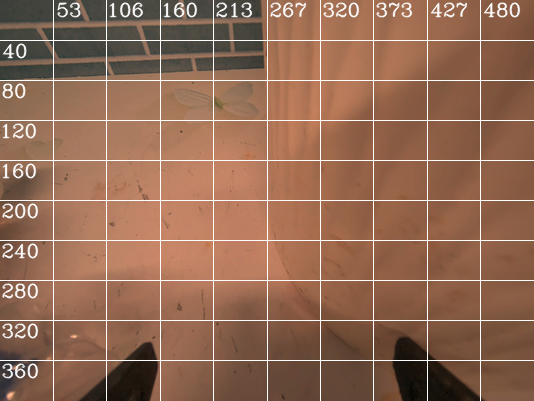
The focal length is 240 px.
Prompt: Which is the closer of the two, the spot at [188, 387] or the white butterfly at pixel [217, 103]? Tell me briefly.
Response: The spot at [188, 387].

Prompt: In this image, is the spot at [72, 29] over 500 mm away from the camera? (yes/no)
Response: no

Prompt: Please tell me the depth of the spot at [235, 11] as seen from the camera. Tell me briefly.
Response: 359 mm.

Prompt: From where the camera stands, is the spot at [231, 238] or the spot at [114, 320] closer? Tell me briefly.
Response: Closer: the spot at [114, 320]

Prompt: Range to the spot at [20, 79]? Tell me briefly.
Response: Close to 376 mm.

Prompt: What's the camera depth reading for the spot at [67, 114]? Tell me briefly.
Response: Approximately 293 mm.

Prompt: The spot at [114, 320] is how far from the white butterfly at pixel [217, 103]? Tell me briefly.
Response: About 251 mm, straight-line.

